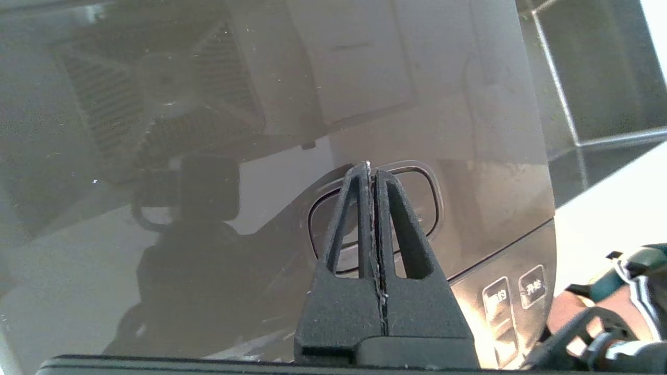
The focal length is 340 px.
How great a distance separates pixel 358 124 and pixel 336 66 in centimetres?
3.3

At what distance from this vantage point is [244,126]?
0.525 feet

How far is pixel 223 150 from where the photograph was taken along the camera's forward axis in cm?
15.7

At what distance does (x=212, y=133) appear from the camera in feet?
0.509

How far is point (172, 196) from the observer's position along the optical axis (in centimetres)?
14.9

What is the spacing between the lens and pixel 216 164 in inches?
6.17

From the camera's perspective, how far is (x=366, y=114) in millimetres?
185

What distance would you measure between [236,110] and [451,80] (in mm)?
126

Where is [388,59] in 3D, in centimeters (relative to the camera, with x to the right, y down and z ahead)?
(3.0, -7.5, 19.1)

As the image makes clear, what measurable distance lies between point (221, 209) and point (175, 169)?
2.7cm

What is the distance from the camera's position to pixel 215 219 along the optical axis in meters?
0.155

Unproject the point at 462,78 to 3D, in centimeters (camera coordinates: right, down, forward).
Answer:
(7.6, -6.8, 20.3)

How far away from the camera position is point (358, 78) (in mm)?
185

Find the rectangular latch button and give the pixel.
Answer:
(417, 203)

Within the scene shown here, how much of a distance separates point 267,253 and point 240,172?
0.132ft
